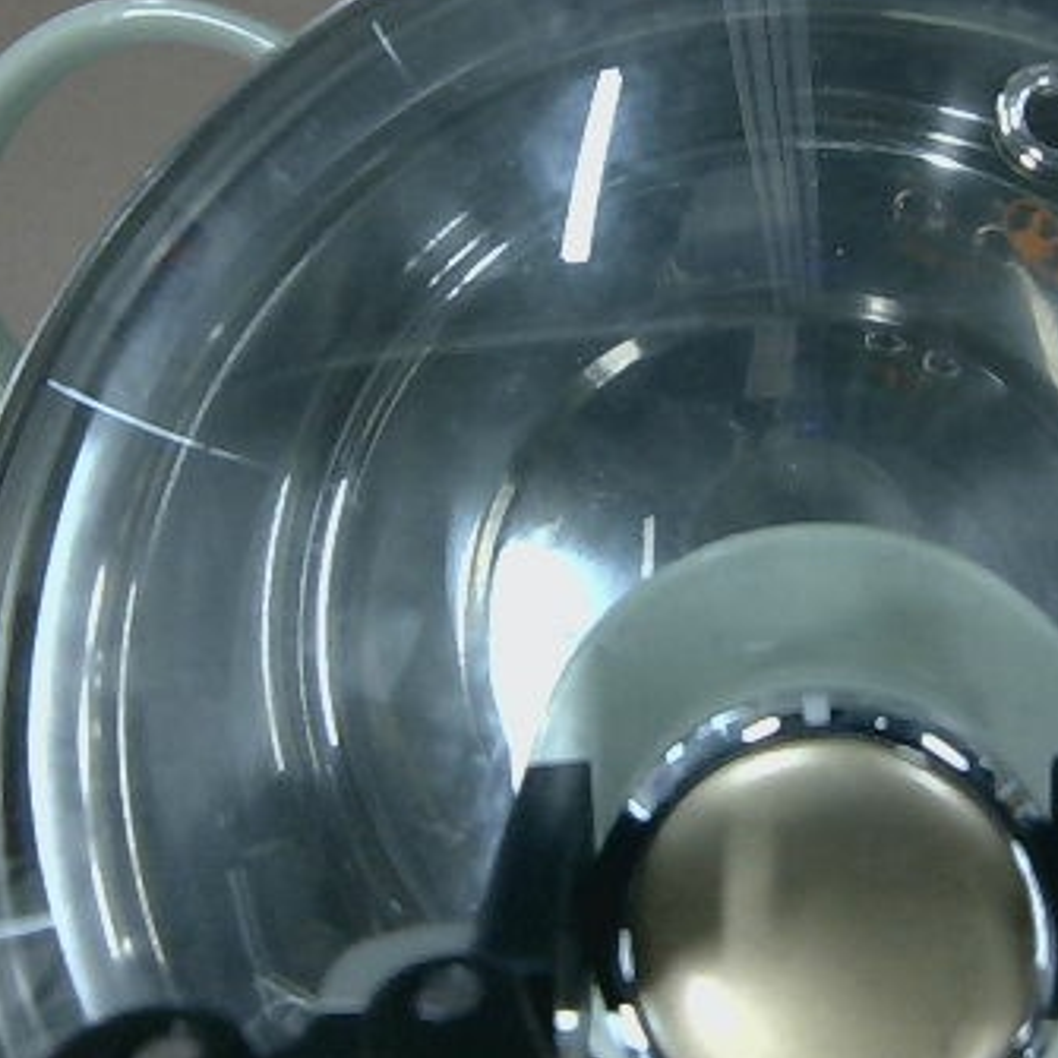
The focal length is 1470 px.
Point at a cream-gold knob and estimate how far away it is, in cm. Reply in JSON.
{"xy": [819, 926], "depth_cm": 13.3}
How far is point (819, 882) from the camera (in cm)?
13.4
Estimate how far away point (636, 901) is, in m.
0.136
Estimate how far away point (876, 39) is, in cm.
21.0
